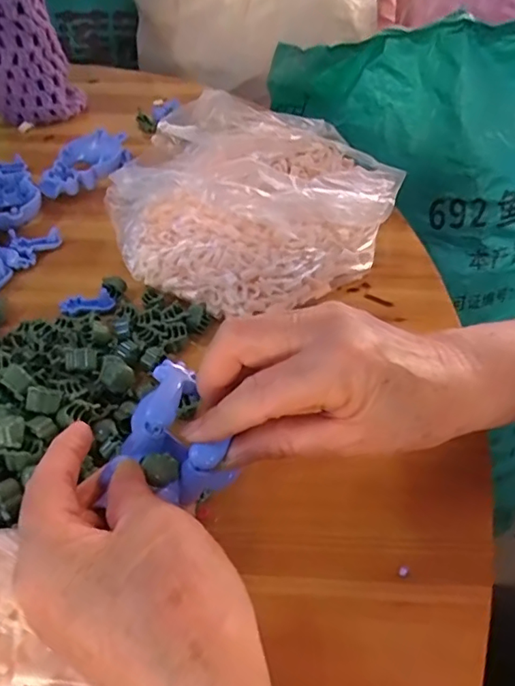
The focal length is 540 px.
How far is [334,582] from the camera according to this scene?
0.257 meters

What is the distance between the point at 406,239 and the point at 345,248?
8.3cm

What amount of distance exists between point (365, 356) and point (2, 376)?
0.210 m

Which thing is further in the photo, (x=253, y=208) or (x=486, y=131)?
(x=486, y=131)

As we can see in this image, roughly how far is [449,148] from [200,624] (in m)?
0.539

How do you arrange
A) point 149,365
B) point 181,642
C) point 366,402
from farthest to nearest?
point 149,365
point 366,402
point 181,642

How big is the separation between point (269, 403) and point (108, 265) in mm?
265

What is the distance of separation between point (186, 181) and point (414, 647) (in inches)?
11.75

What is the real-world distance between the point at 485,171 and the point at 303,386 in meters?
0.461

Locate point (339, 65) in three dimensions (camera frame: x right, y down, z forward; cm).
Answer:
(8.7, -29.6, 57.7)

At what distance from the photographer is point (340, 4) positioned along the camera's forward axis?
0.869 metres

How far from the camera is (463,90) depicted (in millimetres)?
546

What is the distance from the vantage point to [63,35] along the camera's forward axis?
116.0 centimetres

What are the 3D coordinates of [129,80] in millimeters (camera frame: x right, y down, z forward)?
(-179, -367, 757)

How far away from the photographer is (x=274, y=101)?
28.37 inches

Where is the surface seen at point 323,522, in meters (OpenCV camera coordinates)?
(0.034, 0.092, 0.278)

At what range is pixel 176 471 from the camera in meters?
0.238

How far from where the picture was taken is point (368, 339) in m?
0.218

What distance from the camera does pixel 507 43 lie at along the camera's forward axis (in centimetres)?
53.9

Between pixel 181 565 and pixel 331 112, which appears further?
pixel 331 112

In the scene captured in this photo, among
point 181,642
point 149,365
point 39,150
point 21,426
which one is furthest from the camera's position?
point 39,150

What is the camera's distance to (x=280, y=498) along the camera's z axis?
288mm

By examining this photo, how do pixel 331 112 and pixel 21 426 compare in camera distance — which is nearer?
pixel 21 426
